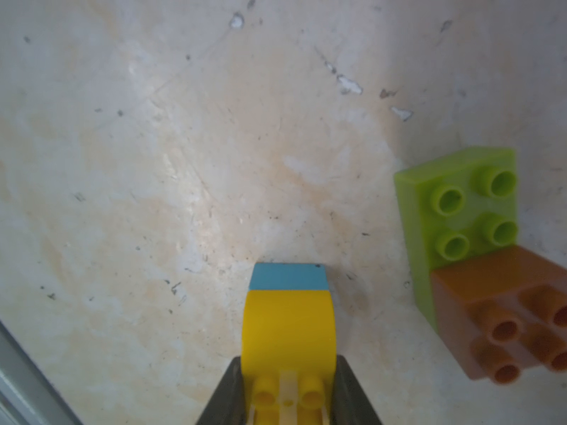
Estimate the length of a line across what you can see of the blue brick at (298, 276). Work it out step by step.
Physical span ≈ 3.0 cm
Edge pixels: (251, 276), (326, 277)
Apparent span = √((326 − 251)² + (277 − 276)²) = 75 px
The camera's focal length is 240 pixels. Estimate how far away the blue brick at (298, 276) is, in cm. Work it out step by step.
Depth = focal length × physical span ÷ apparent span = 240 × 3.0 ÷ 75 = 9.6 cm
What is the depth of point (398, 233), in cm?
10.3
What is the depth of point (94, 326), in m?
0.122
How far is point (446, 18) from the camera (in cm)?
7.9
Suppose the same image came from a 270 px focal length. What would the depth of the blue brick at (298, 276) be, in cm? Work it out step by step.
Depth = focal length × physical span ÷ apparent span = 270 × 3.0 ÷ 75 = 10.8 cm
